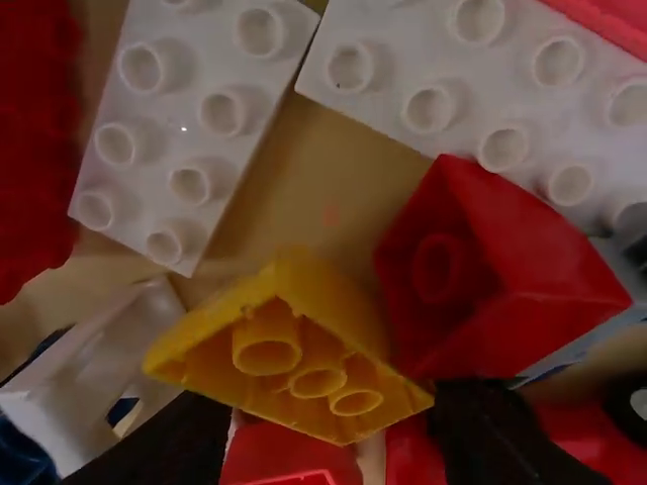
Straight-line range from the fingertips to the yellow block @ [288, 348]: 0.027 meters.
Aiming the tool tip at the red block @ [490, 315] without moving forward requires 0.025 meters right and 0.034 meters up.
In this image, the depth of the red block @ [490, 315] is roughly 0.064 meters.
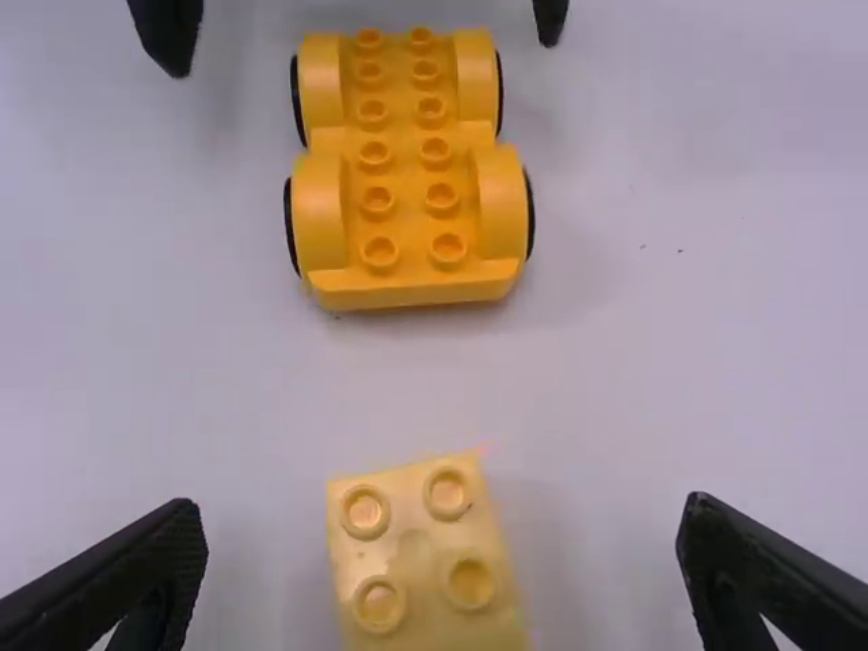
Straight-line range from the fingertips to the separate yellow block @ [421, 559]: 0.007 meters.
